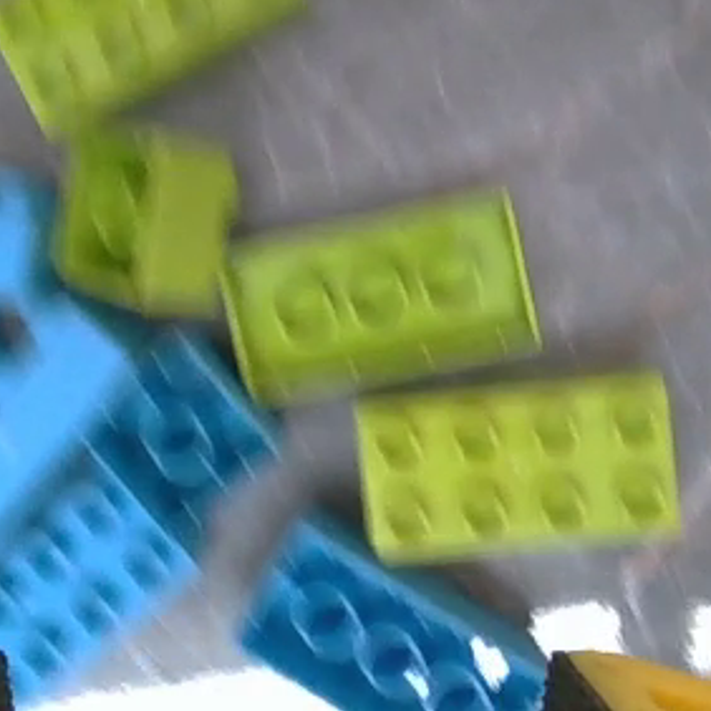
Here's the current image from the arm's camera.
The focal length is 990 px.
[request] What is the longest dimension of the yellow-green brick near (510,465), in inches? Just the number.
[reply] 2.5
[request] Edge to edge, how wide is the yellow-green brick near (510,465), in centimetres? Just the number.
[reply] 3.5
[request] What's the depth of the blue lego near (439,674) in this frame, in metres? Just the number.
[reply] 0.210
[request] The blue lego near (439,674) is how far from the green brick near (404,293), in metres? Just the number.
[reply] 0.082
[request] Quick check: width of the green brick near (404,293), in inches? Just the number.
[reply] 1.4
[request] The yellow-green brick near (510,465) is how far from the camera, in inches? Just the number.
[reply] 8.1
